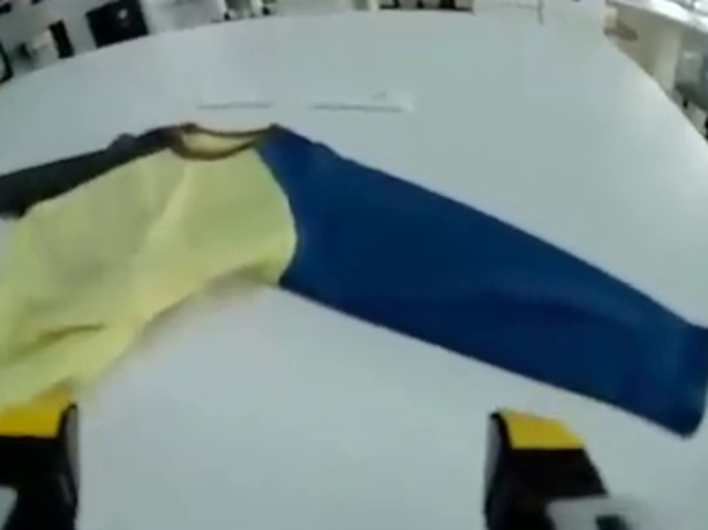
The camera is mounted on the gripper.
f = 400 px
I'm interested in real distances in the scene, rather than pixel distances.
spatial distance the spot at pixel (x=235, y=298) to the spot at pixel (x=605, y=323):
0.250 m.
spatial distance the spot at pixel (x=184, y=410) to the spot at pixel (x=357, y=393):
0.098 m.
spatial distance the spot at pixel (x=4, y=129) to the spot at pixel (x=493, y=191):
1.005 m.
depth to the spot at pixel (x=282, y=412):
0.202 m.
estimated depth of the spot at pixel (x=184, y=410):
0.201 m.
